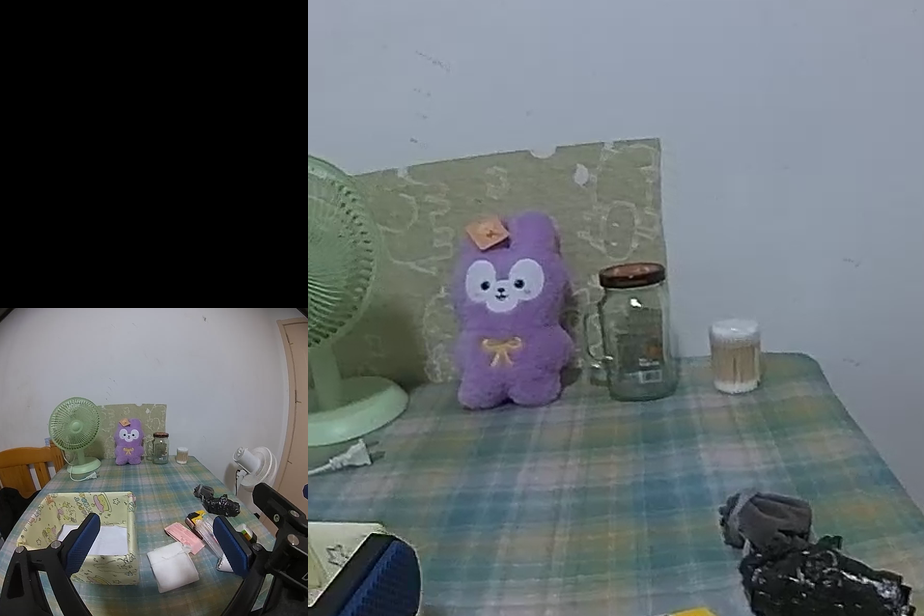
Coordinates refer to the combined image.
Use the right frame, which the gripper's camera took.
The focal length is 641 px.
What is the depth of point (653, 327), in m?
0.687
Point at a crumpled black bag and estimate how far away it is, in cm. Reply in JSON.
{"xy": [822, 589], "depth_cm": 34.2}
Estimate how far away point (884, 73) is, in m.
0.718
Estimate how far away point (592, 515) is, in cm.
48.6
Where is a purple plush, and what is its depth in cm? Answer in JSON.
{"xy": [510, 314], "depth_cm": 68.2}
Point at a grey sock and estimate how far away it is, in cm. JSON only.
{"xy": [770, 516], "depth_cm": 41.0}
